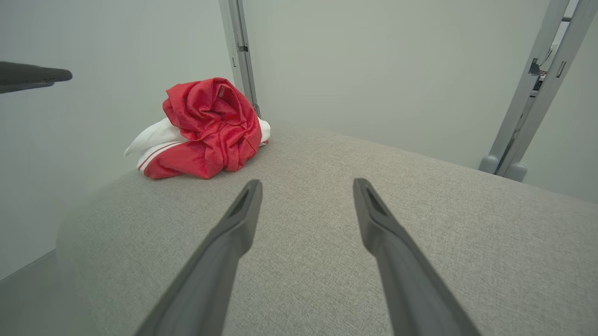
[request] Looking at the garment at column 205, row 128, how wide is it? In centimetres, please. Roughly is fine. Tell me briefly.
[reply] I'd put it at 21 centimeters.
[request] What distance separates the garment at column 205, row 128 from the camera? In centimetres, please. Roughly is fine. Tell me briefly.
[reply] That's 38 centimeters.
